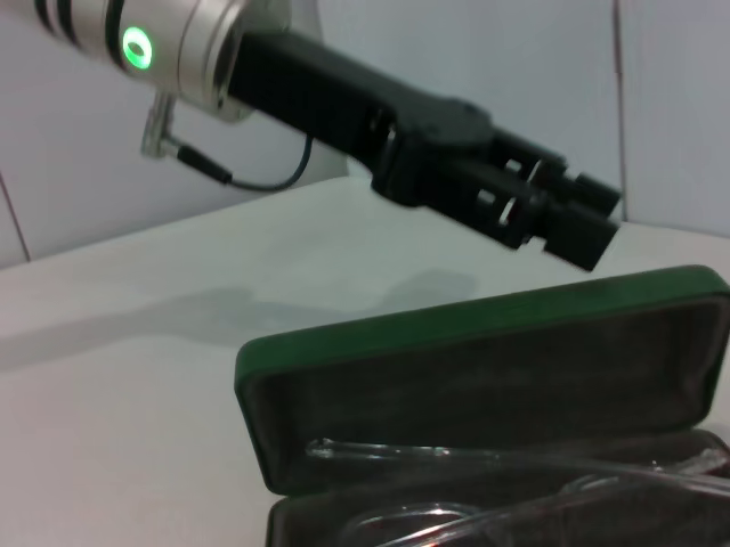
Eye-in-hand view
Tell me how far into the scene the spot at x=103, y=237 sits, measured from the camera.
Looks like 69.5 cm.
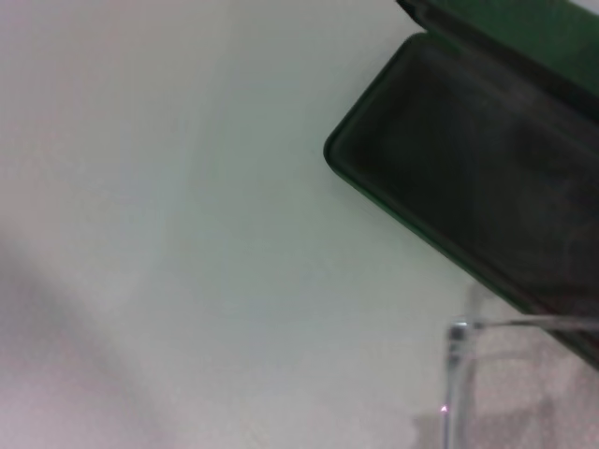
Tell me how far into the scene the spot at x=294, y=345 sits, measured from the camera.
Looks like 22.6 cm.
